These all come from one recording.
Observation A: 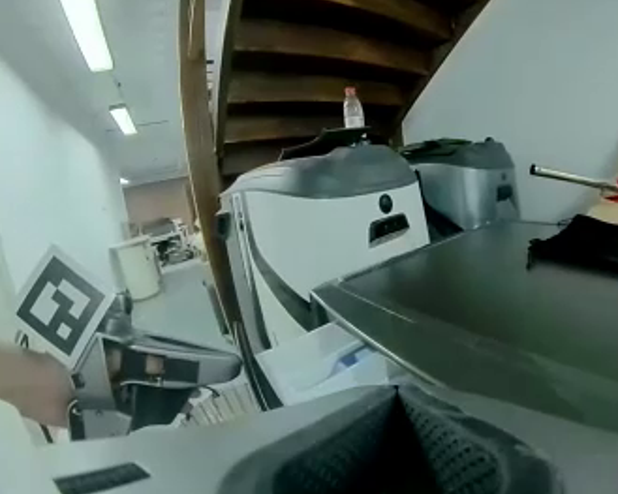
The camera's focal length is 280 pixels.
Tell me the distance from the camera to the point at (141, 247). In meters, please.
about 4.26 meters
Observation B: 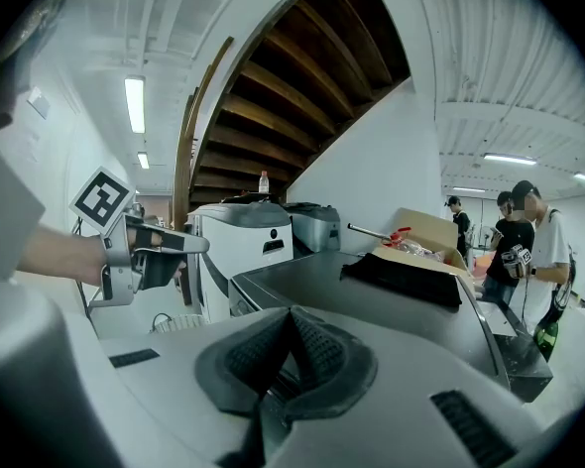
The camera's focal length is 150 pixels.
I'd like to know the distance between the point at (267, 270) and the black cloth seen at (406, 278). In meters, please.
about 0.43 meters
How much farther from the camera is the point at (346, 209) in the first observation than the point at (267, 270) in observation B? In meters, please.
0.22 meters
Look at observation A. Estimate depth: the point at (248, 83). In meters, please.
about 1.36 meters
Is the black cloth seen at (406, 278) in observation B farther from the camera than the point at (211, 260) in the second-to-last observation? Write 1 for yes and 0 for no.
0
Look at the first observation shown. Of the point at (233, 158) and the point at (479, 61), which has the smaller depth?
the point at (479, 61)
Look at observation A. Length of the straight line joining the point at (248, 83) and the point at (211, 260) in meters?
about 0.94 meters
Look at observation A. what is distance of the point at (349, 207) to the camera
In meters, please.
about 0.69 meters
